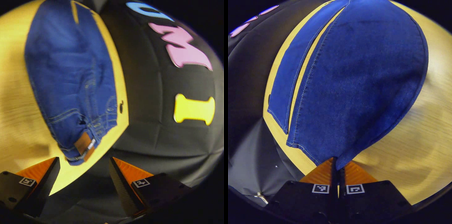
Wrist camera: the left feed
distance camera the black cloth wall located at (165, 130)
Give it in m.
~0.59 m
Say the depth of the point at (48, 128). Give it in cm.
~16 cm
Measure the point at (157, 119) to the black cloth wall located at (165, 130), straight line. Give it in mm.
~107 mm
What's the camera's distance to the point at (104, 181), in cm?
~50 cm
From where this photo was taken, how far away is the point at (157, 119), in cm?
~59 cm
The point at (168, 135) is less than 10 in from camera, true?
no
